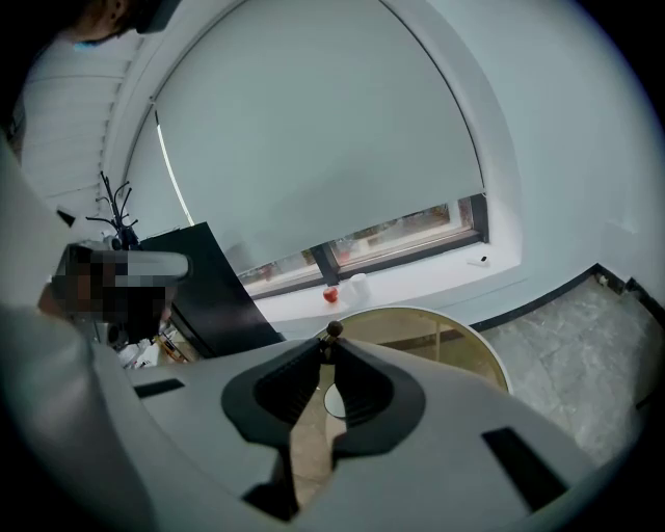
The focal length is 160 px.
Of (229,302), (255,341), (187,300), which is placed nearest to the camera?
(187,300)

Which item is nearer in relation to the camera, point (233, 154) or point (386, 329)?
point (386, 329)

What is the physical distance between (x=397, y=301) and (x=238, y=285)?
787mm

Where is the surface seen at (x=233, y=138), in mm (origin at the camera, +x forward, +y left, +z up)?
(627, 525, 667)

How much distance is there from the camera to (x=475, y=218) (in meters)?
0.67

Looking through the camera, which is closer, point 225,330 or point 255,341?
point 225,330

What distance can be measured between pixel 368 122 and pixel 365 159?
0.16m

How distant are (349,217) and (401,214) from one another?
0.23 meters

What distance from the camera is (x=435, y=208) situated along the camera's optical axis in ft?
2.82

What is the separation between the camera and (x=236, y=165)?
0.69m

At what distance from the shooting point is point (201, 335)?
0.50 metres

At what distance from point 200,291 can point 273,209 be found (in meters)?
0.53

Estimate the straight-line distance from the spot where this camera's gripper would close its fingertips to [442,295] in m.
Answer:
0.65

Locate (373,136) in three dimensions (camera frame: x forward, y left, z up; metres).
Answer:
(0.531, -0.171, 0.519)

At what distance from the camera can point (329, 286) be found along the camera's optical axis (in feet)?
3.18

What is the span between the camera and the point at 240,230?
868 mm

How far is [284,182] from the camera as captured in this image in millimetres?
692

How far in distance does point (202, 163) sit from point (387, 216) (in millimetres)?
1137

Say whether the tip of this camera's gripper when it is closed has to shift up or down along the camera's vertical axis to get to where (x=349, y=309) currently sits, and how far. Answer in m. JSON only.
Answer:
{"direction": "down", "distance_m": 0.159}

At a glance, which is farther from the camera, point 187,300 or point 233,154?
point 233,154

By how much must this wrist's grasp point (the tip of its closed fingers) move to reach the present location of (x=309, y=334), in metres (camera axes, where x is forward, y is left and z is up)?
(0.736, 0.121, -0.348)

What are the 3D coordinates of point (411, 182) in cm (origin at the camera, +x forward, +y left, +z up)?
(57.8, -33.8, 34.2)

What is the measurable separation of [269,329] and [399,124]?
1228mm

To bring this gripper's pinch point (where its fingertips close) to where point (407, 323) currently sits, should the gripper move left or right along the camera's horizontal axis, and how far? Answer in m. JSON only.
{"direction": "right", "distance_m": 0.266}

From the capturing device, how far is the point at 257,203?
0.77 m

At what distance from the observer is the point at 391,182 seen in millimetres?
598

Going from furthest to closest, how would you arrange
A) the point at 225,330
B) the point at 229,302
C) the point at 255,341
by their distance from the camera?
the point at 255,341 → the point at 229,302 → the point at 225,330
